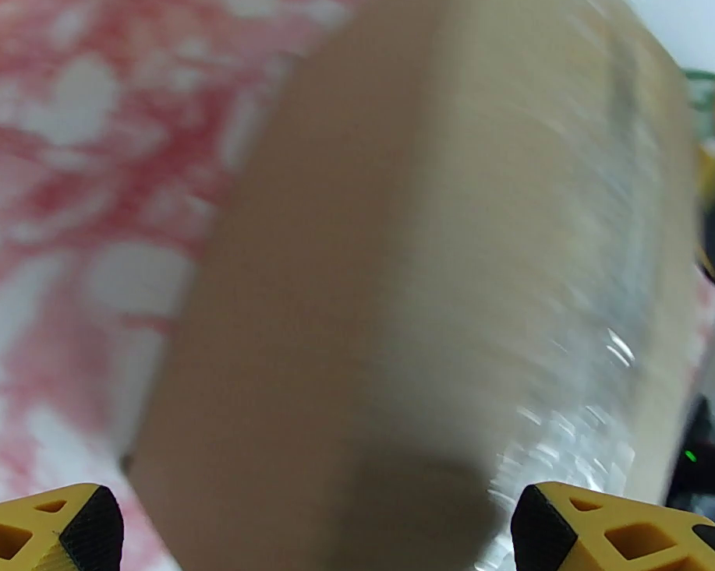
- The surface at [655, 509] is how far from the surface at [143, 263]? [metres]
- Close to 0.212 m.
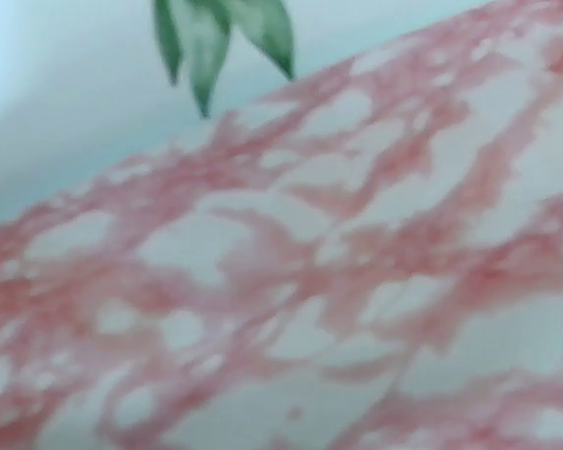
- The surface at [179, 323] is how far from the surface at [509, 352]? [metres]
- Close to 0.205 m.
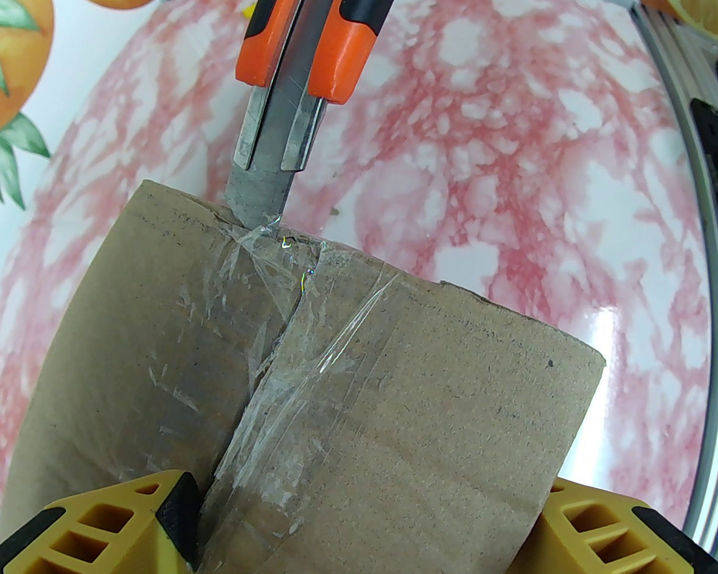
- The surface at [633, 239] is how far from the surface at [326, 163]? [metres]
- Close to 0.236 m.
